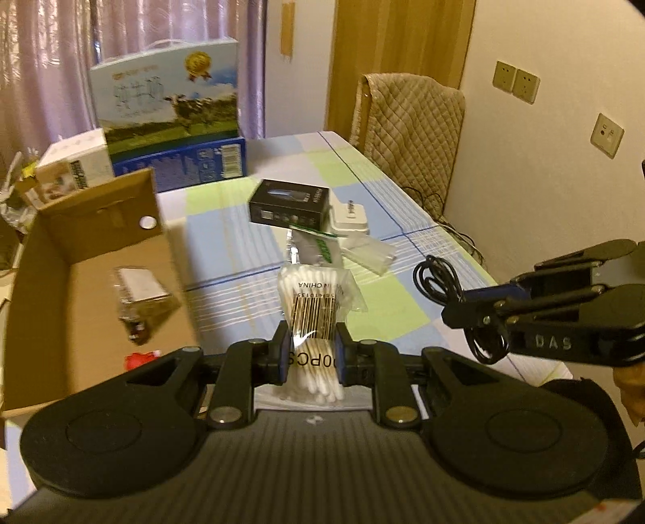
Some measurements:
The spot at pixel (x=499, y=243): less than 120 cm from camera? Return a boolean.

true

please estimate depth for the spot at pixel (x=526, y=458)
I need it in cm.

4 cm

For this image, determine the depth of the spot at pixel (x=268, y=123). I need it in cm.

146 cm

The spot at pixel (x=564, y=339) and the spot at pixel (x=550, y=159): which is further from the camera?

the spot at pixel (x=550, y=159)

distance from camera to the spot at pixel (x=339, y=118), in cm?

81 cm

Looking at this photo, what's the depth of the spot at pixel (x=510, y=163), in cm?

77 cm

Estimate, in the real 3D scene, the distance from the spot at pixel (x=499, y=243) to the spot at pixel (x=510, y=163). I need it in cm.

27 cm

